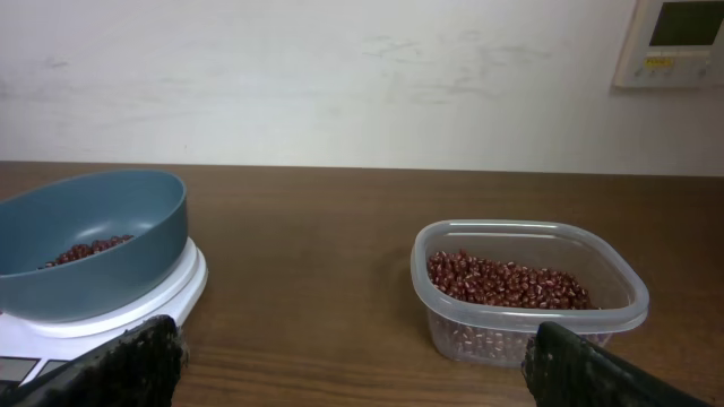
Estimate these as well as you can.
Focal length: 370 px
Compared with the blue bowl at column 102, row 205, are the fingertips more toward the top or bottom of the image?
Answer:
bottom
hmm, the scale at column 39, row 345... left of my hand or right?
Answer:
left
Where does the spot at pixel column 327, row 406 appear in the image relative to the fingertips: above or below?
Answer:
below
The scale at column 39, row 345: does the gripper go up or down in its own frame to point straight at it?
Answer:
down
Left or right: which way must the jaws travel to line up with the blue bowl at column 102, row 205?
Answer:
left
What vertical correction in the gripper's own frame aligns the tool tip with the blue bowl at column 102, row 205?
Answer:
down 3.4 in
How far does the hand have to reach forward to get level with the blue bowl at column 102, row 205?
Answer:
10.4 in
